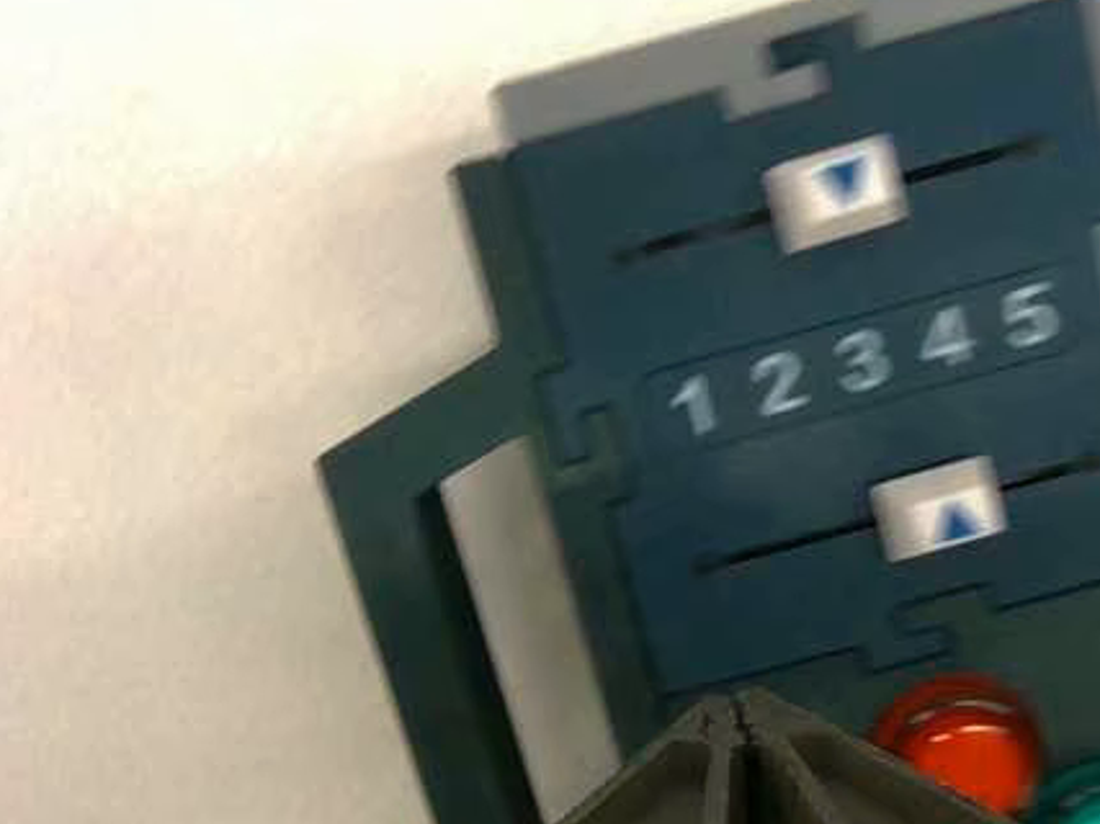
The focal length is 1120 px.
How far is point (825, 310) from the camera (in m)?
0.198
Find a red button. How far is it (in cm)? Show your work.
Location: (959, 730)
Endpoints: (903, 695), (1038, 770)
Apparent size = √((1038 - 903)² + (770 - 695)²) = 154 px
Physical size ≈ 2.8 cm
Distance = focal length × physical size / apparent size = 1120 × 2.8 / 154 = 20.4 cm
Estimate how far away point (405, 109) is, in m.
0.271
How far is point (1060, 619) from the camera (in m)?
0.208
